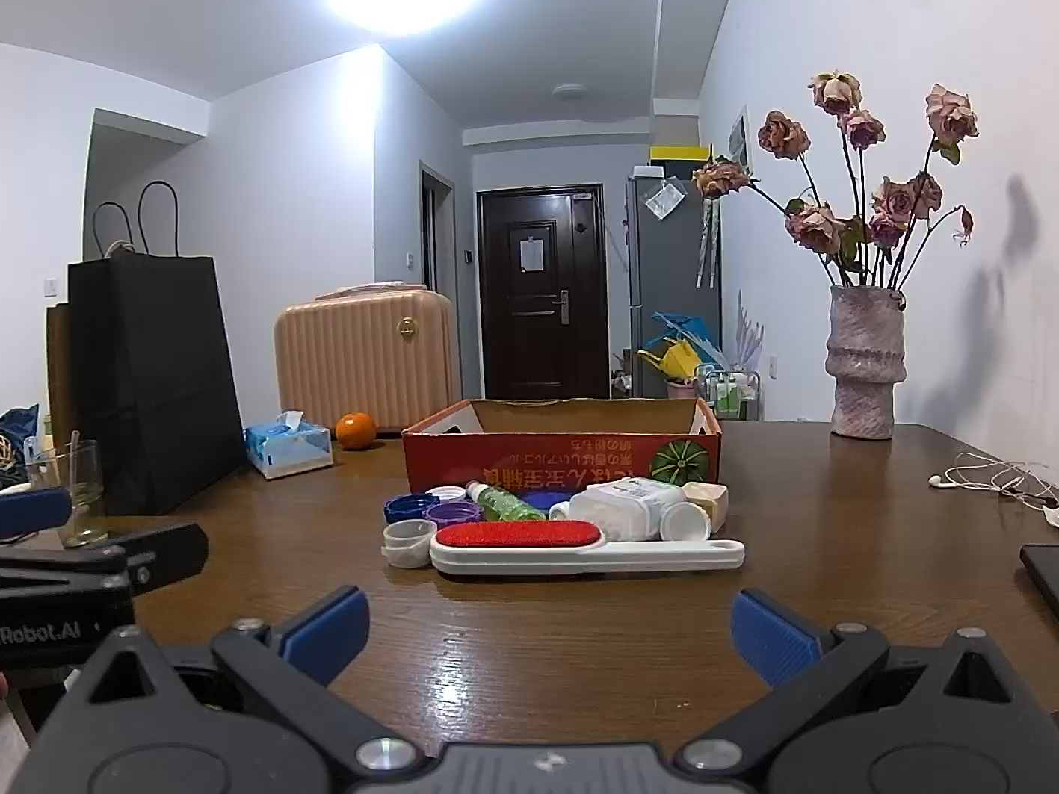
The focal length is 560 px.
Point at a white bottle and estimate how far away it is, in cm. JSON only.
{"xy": [630, 505], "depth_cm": 42.5}
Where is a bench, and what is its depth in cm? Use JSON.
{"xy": [551, 662], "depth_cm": 29.8}
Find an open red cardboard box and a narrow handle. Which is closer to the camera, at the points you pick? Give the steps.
Open red cardboard box: pixel (563, 445), depth ≈ 54.3 cm
Narrow handle: pixel (693, 553), depth ≈ 38.9 cm
Comparison: 38.9 < 54.3
Answer: narrow handle
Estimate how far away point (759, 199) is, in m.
2.085
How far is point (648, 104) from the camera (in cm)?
381.7
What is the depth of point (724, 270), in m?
2.981
